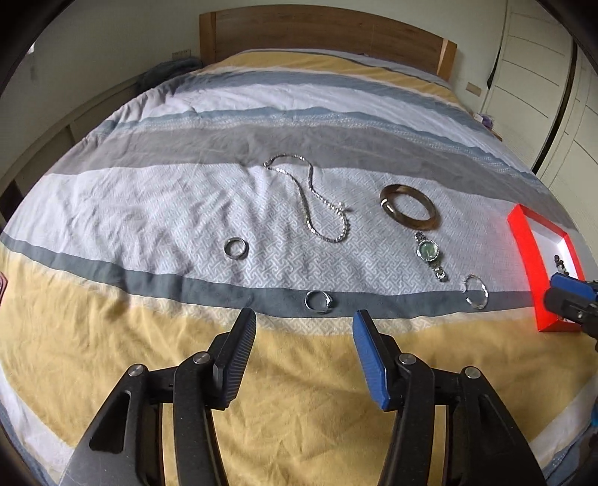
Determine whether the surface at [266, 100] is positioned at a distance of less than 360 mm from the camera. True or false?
false
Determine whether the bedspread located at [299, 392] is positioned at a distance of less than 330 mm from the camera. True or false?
true
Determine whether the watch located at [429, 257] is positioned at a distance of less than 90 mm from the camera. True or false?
false
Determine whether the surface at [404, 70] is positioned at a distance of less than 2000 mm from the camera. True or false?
true
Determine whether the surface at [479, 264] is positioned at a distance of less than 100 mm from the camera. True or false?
false
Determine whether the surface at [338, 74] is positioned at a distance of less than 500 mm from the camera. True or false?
false
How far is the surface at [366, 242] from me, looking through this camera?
around 214 mm
